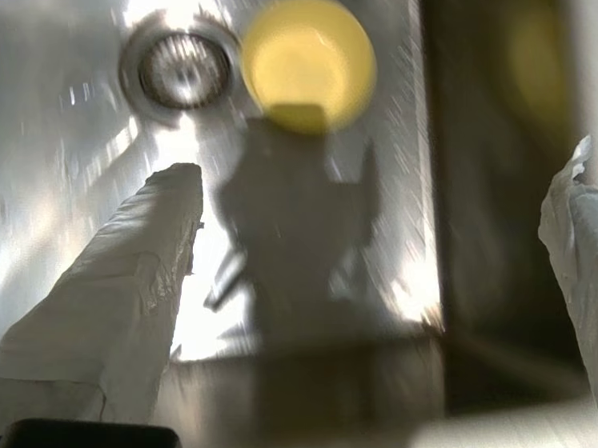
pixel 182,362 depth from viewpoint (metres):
0.463
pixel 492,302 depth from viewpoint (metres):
0.432
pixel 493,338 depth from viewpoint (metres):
0.431
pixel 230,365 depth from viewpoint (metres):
0.461
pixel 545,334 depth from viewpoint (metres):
0.364
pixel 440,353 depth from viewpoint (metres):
0.473
